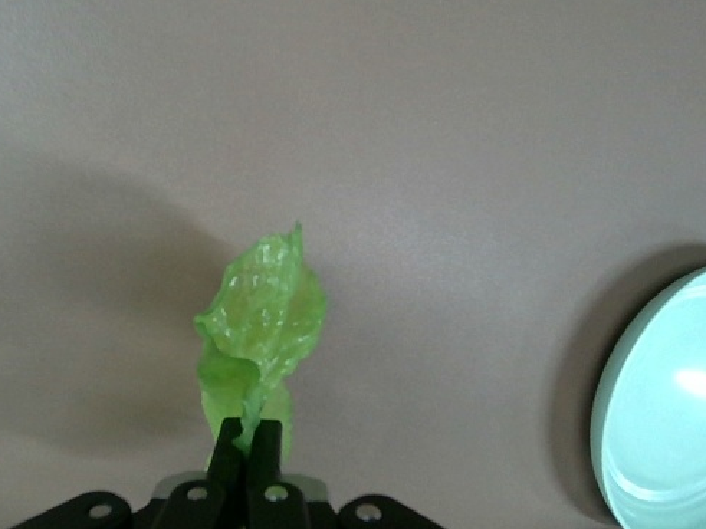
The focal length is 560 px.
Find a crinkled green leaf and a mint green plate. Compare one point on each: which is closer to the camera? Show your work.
Crinkled green leaf: at (265, 319), depth ≈ 16.4 cm
Mint green plate: at (670, 436), depth ≈ 36.4 cm
Comparison: 16.4 < 36.4
Answer: crinkled green leaf
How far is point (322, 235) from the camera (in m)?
0.28
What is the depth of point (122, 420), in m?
0.26
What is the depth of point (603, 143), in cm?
31.8
